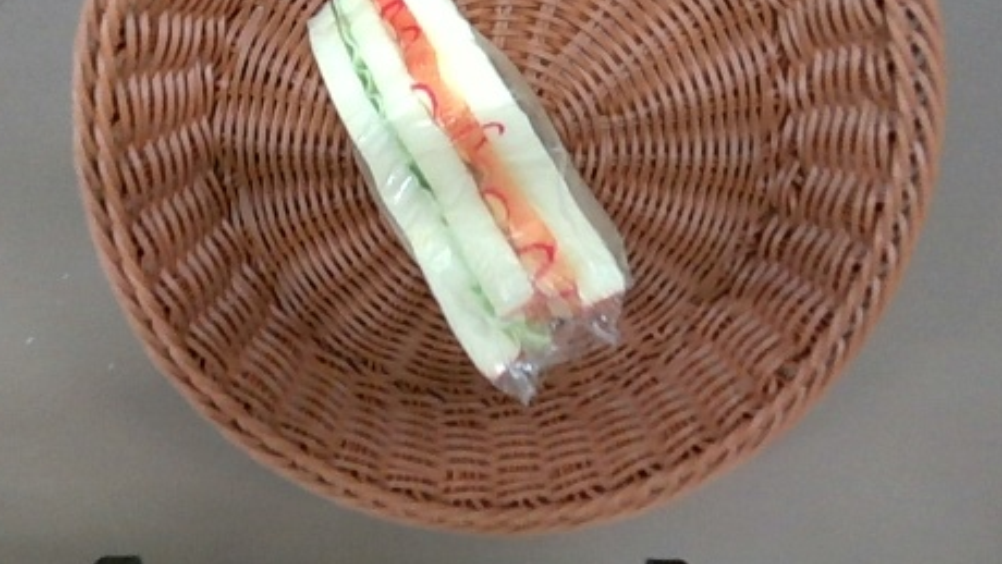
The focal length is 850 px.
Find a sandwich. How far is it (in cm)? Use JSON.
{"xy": [469, 192], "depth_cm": 24.1}
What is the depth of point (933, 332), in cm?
36.6
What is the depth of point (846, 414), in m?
0.38
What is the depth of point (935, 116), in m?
0.28
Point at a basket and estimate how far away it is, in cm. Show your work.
Pixel: (763, 94)
Edges: (77, 150), (937, 150)
Apparent size = 937 - 77 = 860 px
Real size ≈ 28.9 cm
Depth = focal length * real size / apparent size = 850 * 28.9 / 860 = 28.6 cm
